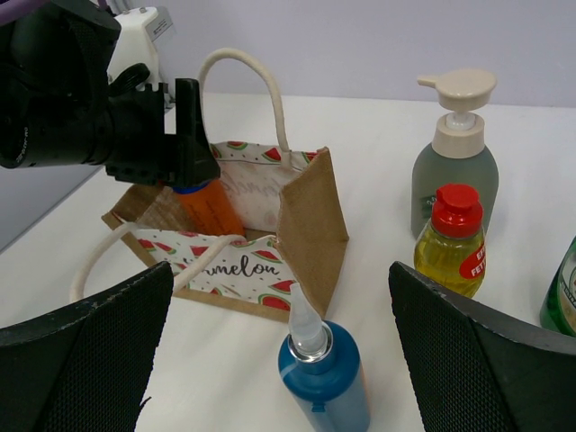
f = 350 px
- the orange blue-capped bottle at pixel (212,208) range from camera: 43.3 cm
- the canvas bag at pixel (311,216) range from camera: 38.3 cm
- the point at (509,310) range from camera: 36.3 cm
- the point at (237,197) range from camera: 48.9 cm
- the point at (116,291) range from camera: 10.6 cm
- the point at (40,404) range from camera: 6.9 cm
